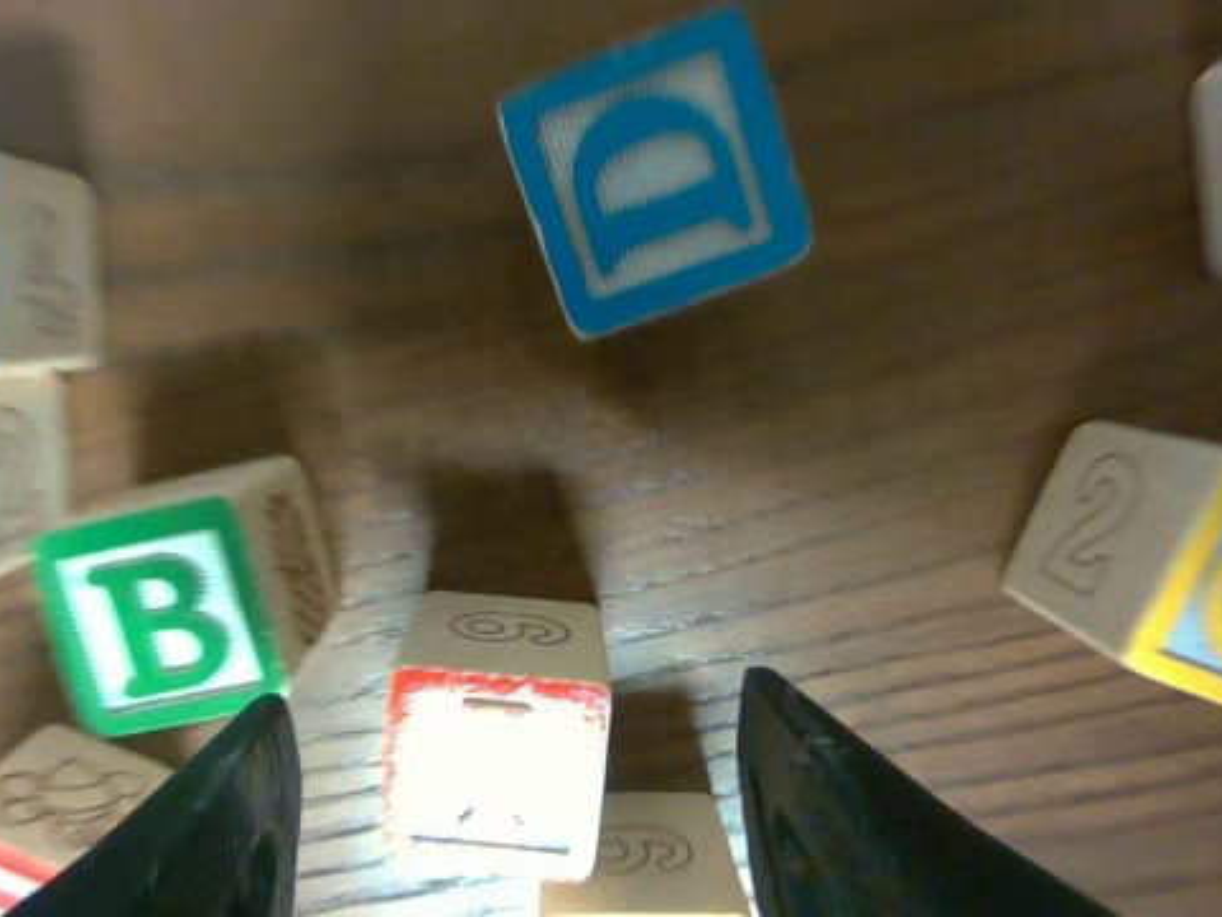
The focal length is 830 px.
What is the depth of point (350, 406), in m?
0.135
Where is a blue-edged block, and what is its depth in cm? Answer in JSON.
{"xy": [642, 136], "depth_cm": 9.6}
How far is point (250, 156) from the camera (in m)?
0.129
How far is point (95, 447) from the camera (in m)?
0.139
